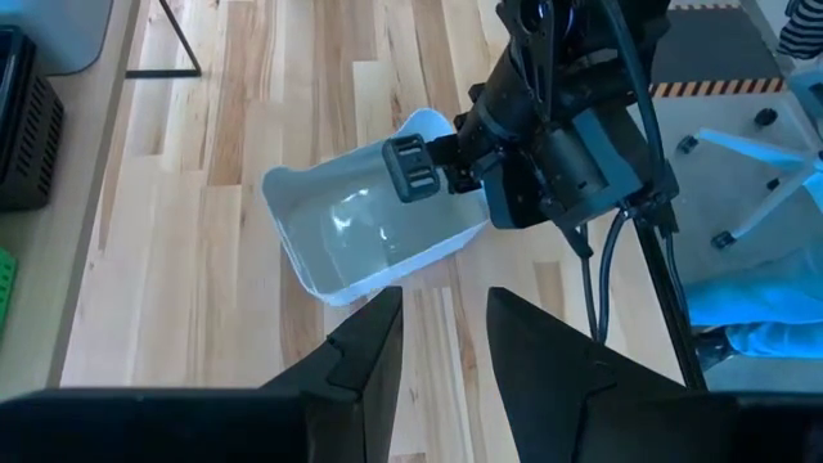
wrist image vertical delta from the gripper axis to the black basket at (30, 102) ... 5 centimetres up
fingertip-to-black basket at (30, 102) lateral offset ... 26 centimetres left
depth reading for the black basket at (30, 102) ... 27 centimetres
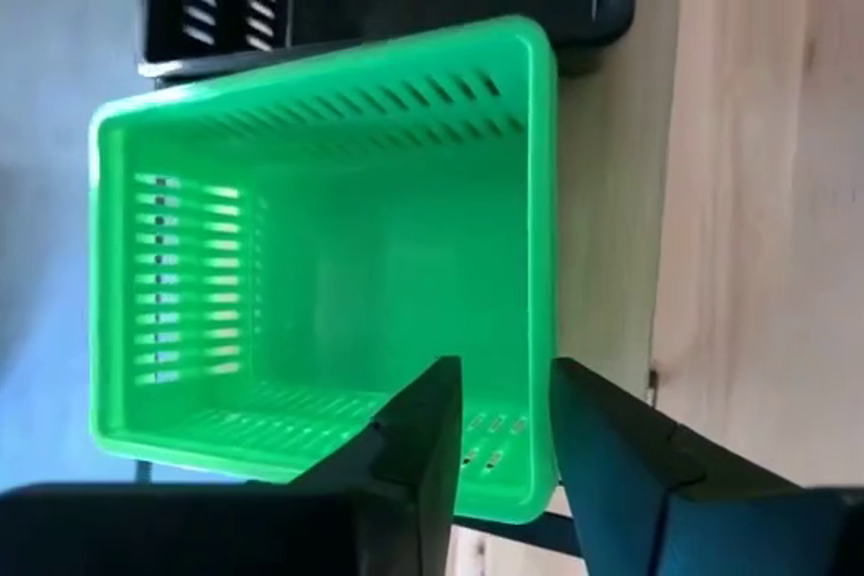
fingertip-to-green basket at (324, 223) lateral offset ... 7 centimetres left
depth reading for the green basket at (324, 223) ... 22 centimetres
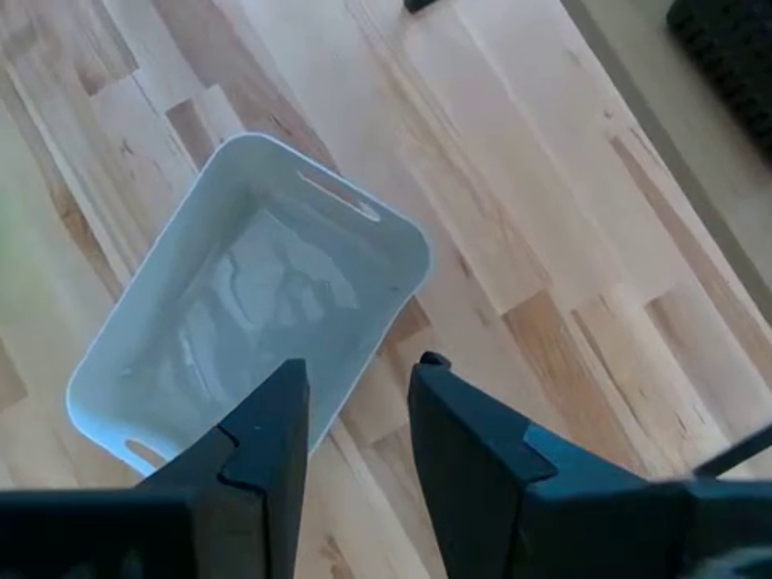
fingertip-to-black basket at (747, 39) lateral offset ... 15 centimetres right
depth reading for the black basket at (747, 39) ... 19 centimetres
